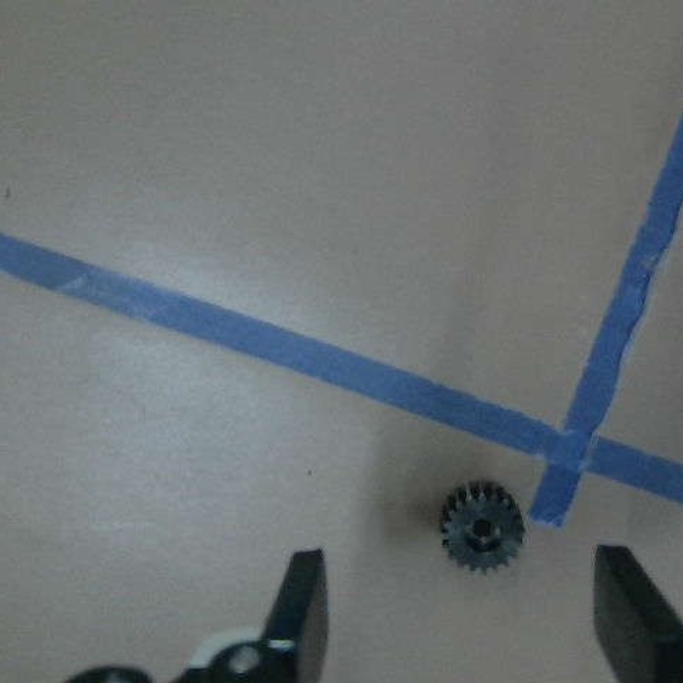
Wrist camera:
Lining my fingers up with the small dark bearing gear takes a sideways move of 0.7 cm right.
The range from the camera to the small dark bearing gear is 17.5 cm.
